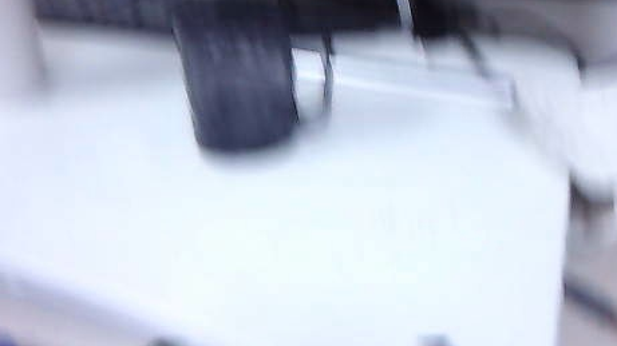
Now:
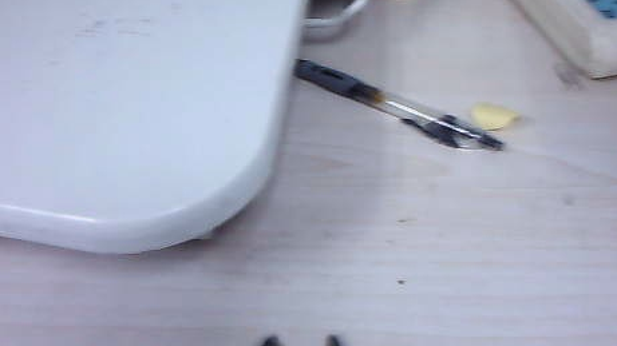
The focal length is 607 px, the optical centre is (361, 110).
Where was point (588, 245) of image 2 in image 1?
out of view
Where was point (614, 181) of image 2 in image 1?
out of view
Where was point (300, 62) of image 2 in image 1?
hidden
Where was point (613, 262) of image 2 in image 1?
out of view
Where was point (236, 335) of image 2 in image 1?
out of view
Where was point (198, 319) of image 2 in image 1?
out of view
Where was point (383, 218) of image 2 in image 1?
out of view
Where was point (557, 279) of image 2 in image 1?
out of view
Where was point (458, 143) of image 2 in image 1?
out of view
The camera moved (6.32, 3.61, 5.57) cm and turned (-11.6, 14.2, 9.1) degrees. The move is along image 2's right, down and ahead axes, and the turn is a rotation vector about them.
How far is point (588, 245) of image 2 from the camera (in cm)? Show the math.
Match in image 1: out of view, so can't triangulate
Estimated depth ≈ 26.5 cm
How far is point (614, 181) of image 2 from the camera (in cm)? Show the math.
Match in image 1: out of view, so can't triangulate
Estimated depth ≈ 29.4 cm
